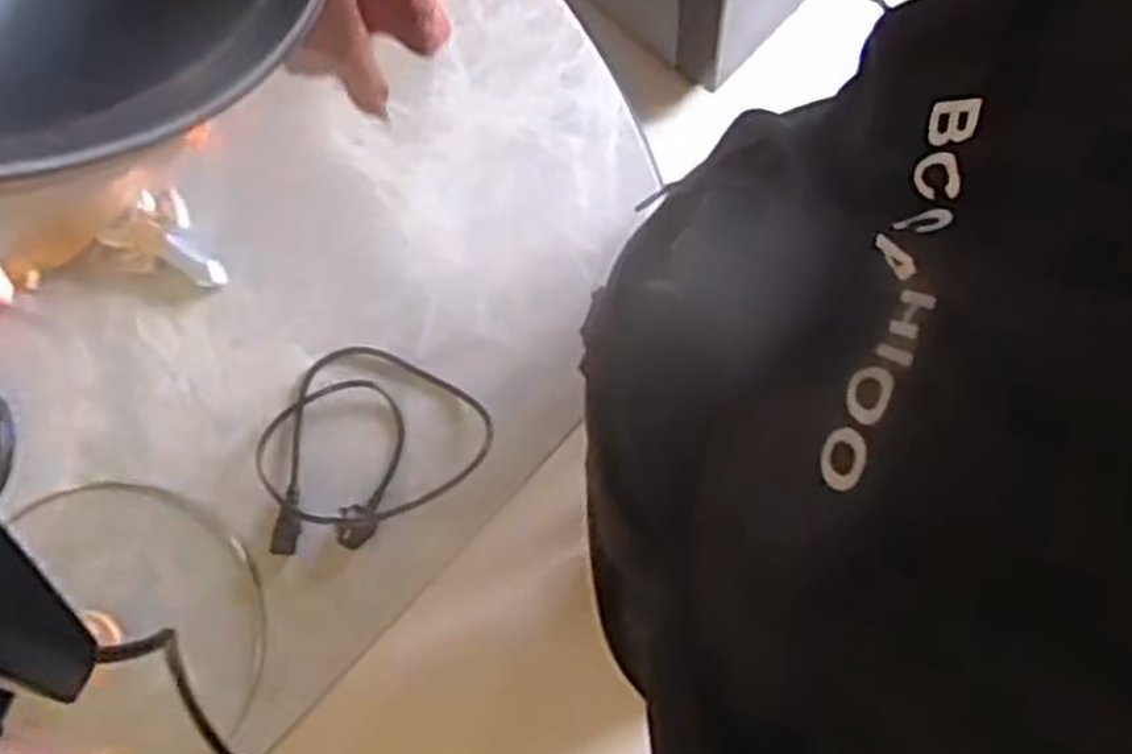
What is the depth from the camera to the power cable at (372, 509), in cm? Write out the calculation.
Opposite edges: (255, 448), (490, 448)
True span across the view ~ 20.3 cm
Span in pixels = 490 - 255 = 235 px
Focal length ~ 1040 px
Distance from the camera = focal length * true span / span in pixels = 1040 * 20.3 / 235 = 89.8 cm
